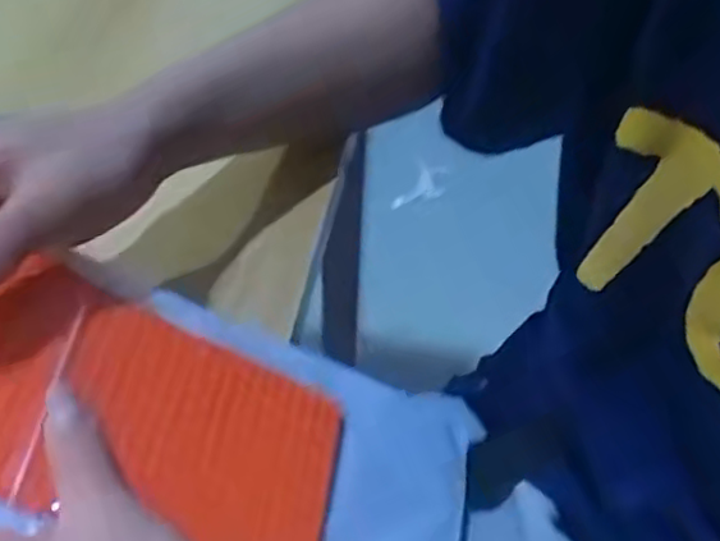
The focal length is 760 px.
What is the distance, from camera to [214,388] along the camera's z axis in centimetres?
33.0

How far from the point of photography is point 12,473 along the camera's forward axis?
0.260 meters

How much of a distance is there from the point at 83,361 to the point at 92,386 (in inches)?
0.44

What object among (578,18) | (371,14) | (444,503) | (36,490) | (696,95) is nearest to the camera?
(36,490)

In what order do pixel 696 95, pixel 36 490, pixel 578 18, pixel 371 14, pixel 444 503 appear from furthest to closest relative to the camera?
pixel 371 14 > pixel 444 503 > pixel 578 18 > pixel 696 95 > pixel 36 490

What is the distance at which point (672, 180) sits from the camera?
30.9 cm

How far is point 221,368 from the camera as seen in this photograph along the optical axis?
1.105 feet

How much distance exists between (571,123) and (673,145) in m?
0.061

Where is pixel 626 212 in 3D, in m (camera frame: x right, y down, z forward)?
(0.104, -0.022, 0.319)

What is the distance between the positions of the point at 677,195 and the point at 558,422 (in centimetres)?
13.6

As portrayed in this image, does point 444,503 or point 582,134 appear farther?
point 444,503

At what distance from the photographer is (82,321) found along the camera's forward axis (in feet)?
1.000

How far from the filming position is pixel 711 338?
0.315 metres

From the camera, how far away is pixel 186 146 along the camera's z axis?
0.367 meters

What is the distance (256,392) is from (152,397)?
0.159ft

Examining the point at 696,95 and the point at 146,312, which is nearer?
the point at 696,95

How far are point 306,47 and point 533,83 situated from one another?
120 mm

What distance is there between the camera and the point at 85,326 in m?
0.305

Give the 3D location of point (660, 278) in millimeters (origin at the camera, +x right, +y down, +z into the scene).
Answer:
(123, 4, 335)

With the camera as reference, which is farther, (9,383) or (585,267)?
(585,267)

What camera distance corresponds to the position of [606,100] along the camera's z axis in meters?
0.325

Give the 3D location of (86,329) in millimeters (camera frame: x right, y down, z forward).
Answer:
(-114, 24, 305)

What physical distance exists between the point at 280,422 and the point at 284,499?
3.4 cm
